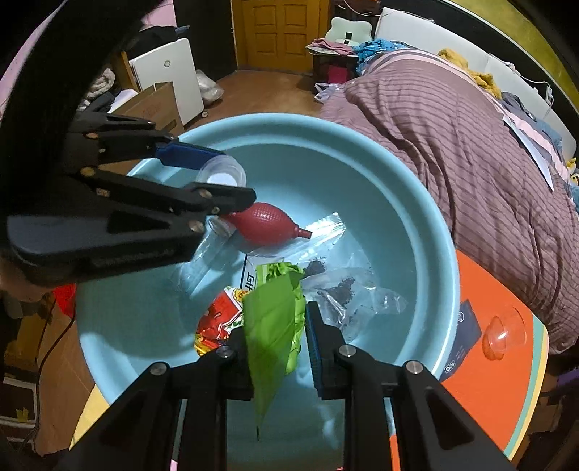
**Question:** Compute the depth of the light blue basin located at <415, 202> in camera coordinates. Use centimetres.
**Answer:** 13.9 centimetres

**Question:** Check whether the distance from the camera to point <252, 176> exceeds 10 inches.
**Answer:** No

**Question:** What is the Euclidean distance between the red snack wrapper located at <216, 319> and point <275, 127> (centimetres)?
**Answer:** 17.3 centimetres

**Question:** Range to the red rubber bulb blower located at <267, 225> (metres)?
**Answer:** 0.196 metres

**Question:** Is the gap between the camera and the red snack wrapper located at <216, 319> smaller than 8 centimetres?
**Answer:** No

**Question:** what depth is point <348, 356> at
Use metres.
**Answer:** 0.073 metres

